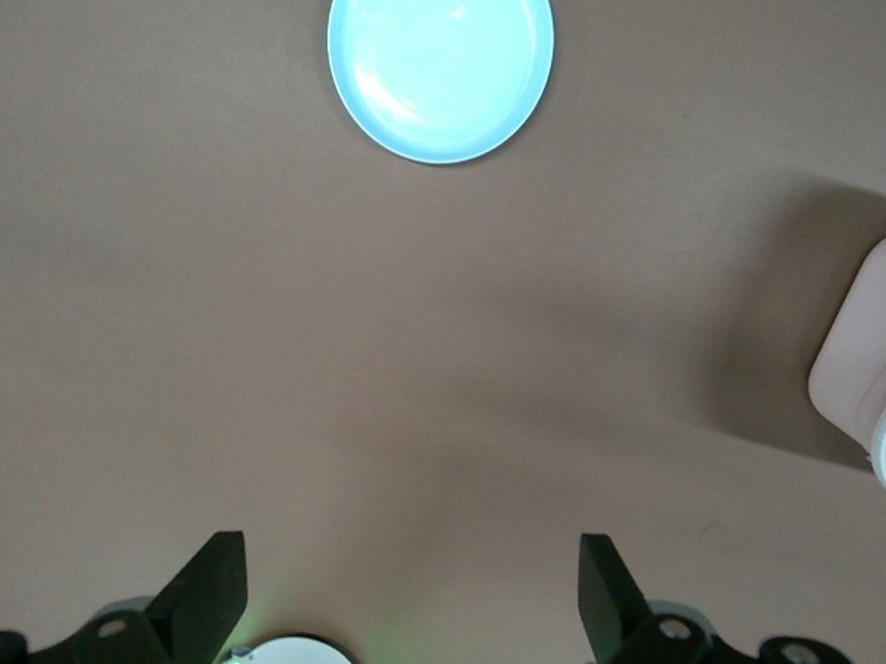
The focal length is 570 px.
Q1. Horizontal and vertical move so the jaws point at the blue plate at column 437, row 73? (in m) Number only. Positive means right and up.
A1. 0.001, 0.270

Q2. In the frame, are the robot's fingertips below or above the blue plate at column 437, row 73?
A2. below

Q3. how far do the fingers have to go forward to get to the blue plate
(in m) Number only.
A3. 0.340

